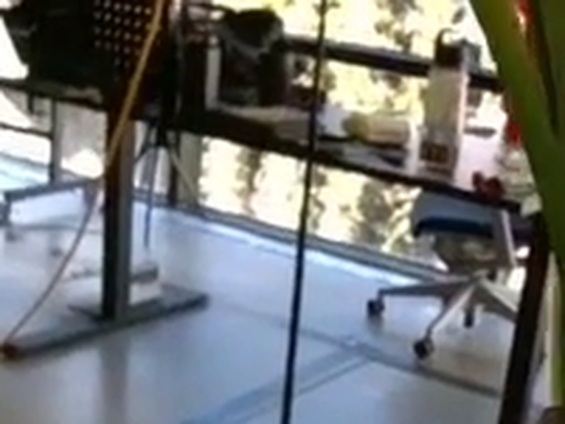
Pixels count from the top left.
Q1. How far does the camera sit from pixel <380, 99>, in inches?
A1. 138 in

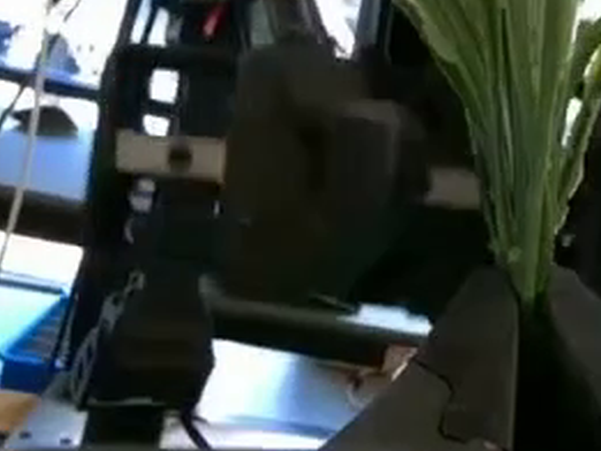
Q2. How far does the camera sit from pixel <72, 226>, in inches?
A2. 36 in

